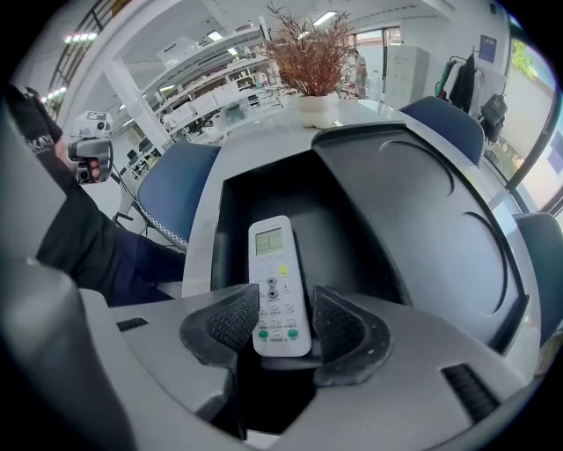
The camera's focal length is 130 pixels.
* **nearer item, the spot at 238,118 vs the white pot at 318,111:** white pot at 318,111
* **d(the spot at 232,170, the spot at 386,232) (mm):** 294
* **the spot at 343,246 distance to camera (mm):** 136
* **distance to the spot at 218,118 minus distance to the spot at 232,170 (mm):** 1705
